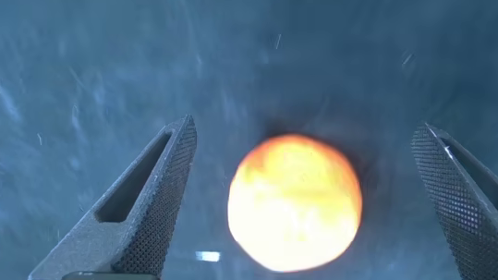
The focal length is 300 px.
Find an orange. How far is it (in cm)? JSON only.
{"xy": [295, 198], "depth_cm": 14.4}
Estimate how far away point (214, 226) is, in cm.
22.2
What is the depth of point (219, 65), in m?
0.16
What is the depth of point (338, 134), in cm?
17.8
